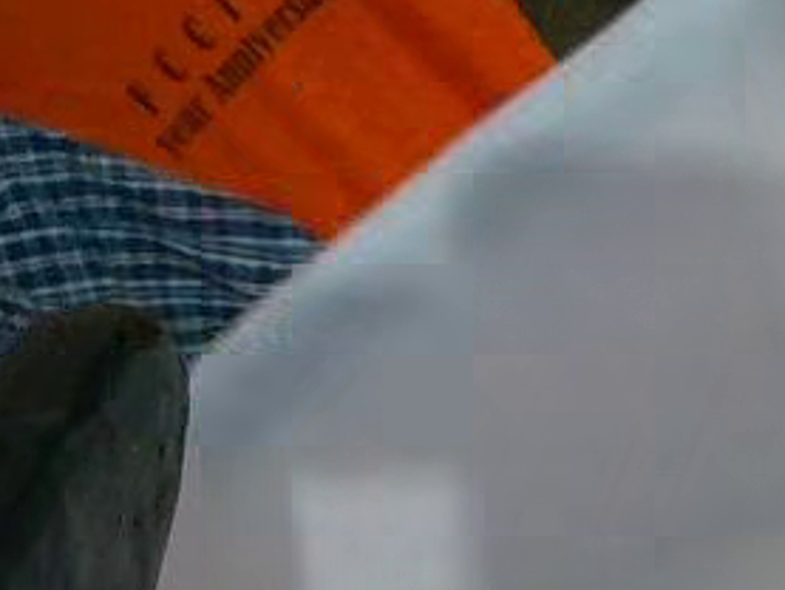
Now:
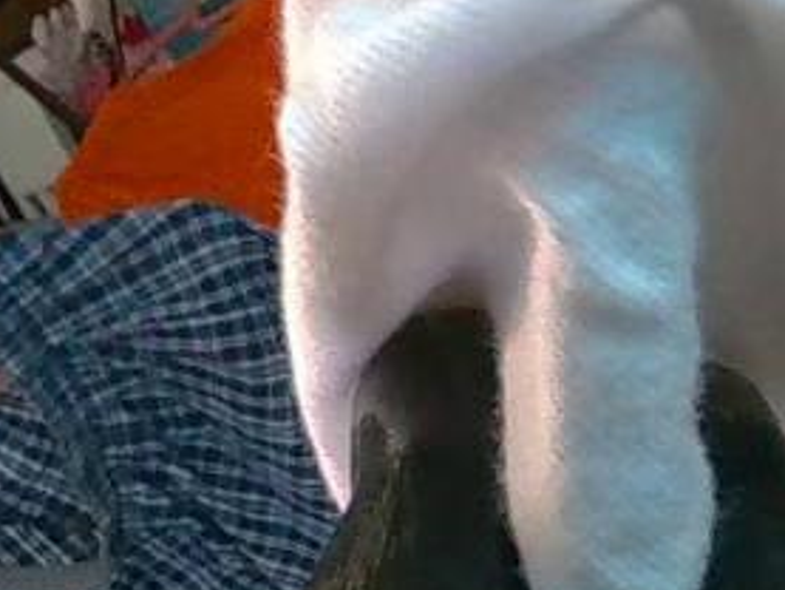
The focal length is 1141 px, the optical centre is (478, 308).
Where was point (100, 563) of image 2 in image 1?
out of view
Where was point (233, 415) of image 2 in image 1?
hidden
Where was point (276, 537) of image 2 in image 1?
hidden
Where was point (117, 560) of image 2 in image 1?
out of view
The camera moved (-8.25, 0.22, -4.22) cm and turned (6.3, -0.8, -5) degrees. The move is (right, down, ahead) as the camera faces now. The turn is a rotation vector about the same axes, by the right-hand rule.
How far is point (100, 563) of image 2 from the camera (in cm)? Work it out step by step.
Match in image 1: out of view, so can't triangulate
Depth by eye ~ 67.3 cm
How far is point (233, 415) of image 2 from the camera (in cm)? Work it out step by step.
Match in image 1: hidden, so can't triangulate
Depth by eye ~ 65.1 cm
